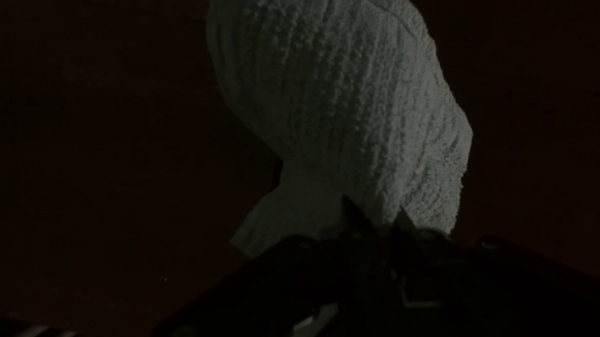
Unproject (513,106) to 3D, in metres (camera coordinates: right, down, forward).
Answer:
(0.236, -0.069, 0.410)

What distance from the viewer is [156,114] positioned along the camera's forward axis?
45.8 centimetres

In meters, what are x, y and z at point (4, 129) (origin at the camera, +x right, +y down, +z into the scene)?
(-0.383, -0.051, 0.487)

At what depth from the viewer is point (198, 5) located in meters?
0.42

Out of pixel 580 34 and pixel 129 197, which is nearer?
pixel 580 34

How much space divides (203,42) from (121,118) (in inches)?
5.58

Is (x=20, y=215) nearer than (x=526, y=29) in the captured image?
No

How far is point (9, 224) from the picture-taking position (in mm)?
522

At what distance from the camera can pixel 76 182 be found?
0.49 m

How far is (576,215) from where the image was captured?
0.43 meters

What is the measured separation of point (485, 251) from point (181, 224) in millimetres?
433

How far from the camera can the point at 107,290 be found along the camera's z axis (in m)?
0.53

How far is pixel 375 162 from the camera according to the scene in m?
0.14

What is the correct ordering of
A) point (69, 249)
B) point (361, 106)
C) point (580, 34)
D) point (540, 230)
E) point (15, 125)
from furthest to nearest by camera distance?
1. point (69, 249)
2. point (15, 125)
3. point (540, 230)
4. point (580, 34)
5. point (361, 106)

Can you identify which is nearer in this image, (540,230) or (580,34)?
(580,34)

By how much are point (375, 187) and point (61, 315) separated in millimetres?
598

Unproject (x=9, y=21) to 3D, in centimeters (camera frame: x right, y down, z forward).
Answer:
(-34.9, -17.7, 45.1)

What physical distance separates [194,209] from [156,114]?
0.13m

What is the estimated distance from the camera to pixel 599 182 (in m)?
0.42

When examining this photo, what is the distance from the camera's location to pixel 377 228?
0.14 m

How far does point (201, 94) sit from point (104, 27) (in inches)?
5.35

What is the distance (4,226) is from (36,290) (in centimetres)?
10.4

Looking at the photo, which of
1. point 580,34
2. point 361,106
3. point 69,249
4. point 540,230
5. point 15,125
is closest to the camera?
point 361,106
